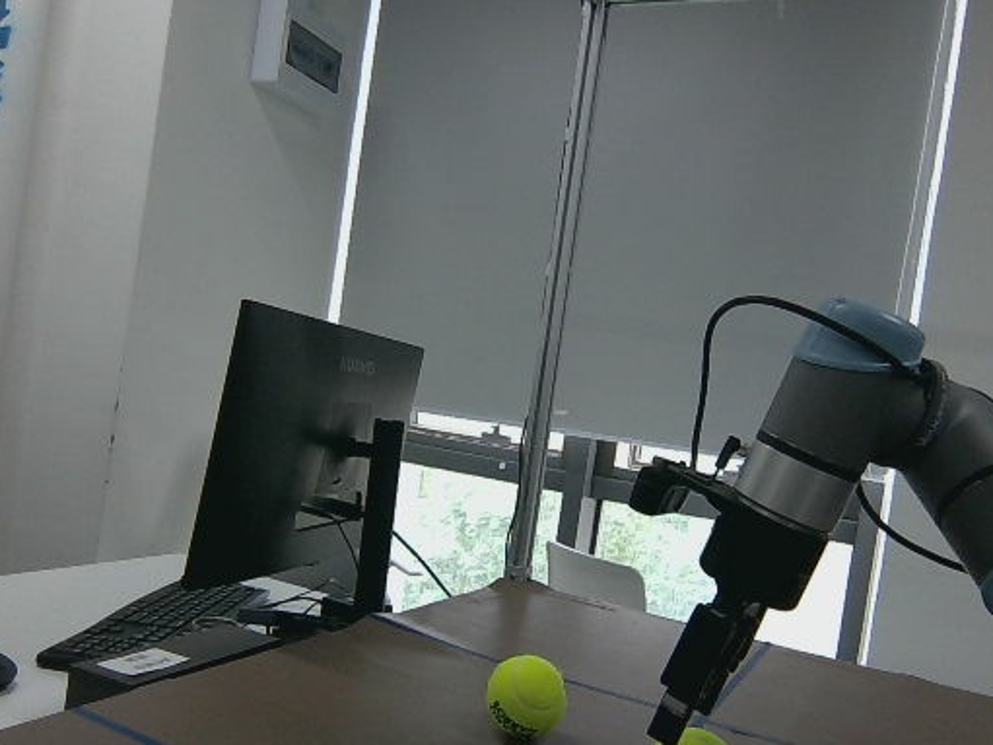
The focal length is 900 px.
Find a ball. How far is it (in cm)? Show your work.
Location: (525, 685)
Edge pixels: (497, 667), (555, 724)
Size in pixels = sqrt((555 - 497)^2 + (724 - 667)^2) = 81 px
Real size: about 6.7 cm
Depth = focal length * real size / size in pixels = 900 * 6.7 / 81 = 74.4 cm
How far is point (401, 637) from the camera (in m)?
1.002
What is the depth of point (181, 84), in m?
2.135
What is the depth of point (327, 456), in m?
1.150
